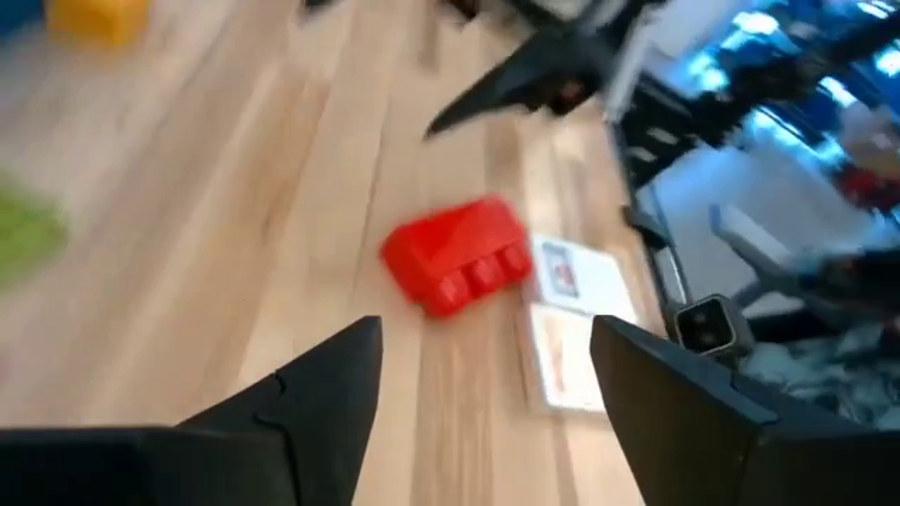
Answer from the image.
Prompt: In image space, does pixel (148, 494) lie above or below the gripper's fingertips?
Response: Below.

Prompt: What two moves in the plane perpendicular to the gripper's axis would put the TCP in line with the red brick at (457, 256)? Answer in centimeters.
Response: Left: 1cm and down: 4cm.

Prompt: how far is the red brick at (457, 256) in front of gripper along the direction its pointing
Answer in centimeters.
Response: About 15cm.

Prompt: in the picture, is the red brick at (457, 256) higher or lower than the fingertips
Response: Higher.

